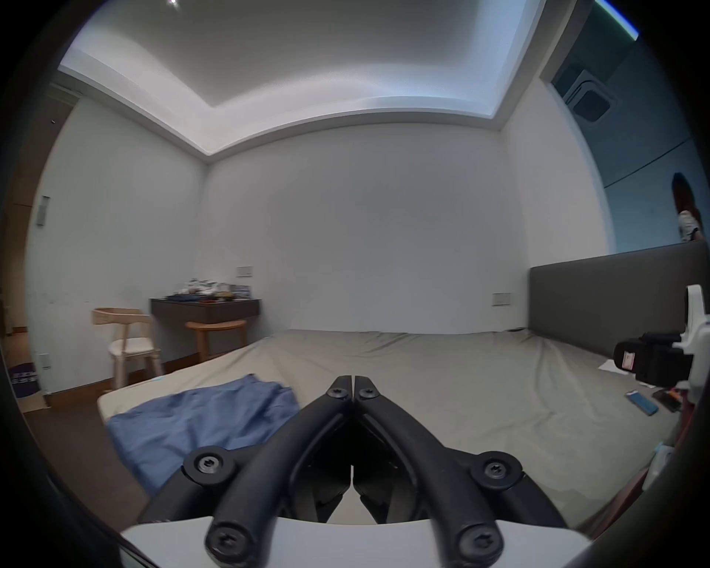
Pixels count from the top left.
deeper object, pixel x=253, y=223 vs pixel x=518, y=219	pixel x=253, y=223
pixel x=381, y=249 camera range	5.1ft
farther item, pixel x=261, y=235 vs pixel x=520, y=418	pixel x=261, y=235
